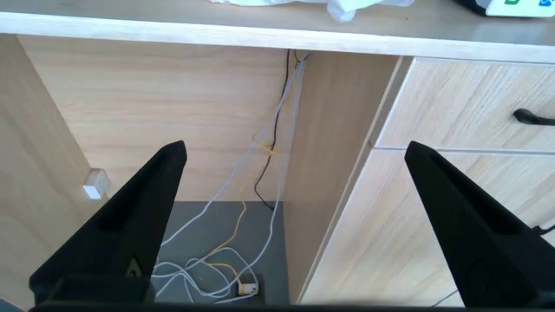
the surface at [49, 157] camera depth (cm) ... 83.1
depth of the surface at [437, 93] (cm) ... 31.6
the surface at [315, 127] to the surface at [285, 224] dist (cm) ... 56.1
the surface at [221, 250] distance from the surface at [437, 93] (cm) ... 97.9
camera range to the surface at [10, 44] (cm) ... 69.4
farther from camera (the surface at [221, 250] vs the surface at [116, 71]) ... surface at [221, 250]
